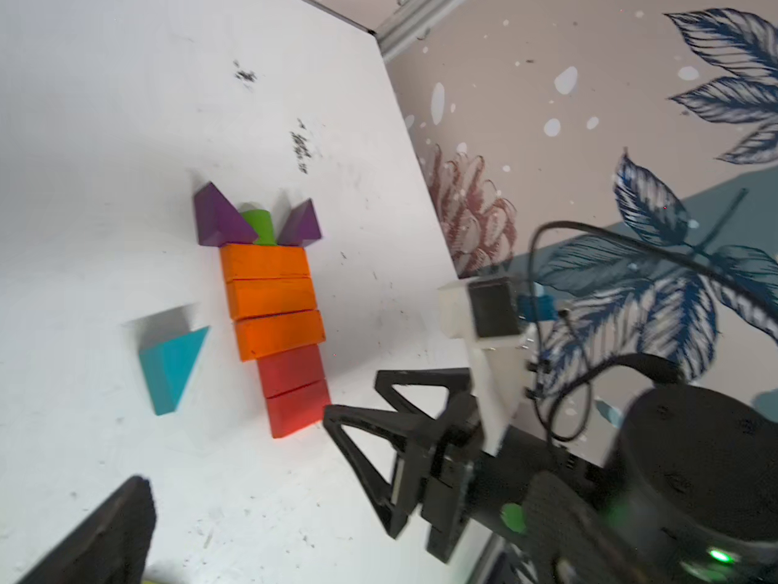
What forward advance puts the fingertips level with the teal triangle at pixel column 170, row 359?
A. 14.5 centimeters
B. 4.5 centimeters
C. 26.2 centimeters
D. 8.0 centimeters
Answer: A
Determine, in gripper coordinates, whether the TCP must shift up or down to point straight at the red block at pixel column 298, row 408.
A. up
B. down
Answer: B
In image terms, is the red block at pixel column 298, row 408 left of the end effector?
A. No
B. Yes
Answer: B
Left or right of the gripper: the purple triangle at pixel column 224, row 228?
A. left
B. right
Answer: A
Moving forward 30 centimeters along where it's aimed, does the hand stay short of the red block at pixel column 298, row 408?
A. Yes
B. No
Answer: B
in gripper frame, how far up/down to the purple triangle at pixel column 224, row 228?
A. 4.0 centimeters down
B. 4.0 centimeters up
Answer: A
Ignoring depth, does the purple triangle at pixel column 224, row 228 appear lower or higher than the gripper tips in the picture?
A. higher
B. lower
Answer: A
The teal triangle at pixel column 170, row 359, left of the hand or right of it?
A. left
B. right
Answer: A
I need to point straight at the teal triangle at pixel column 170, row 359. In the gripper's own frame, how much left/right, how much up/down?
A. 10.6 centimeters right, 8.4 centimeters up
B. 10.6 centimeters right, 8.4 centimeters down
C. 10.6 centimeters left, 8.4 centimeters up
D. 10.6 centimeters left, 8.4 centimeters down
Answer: D
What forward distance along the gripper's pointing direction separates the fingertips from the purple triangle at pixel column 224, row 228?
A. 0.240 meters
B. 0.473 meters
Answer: A
